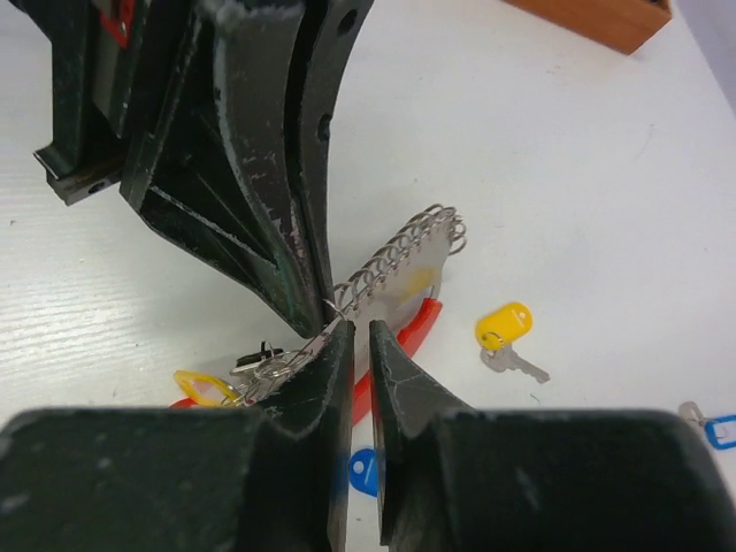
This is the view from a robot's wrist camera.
Operator: Distance, please: fingertips to the yellow-tagged key at (497,330). Reply in plain English.
Robot: The yellow-tagged key at (497,330) is located 168 mm from the end effector's fingertips.
Operator: What's the fingertip-to-target distance if the target is the yellow tag at (196,384)? Reply in plain English.
Robot: Distance from the claw tips to the yellow tag at (196,384) is estimated at 117 mm.
Operator: Current distance from fingertips to the small blue-tagged key at (363,470)? Reply in plain English.
Robot: Measured at the fingertips, my distance to the small blue-tagged key at (363,470) is 125 mm.
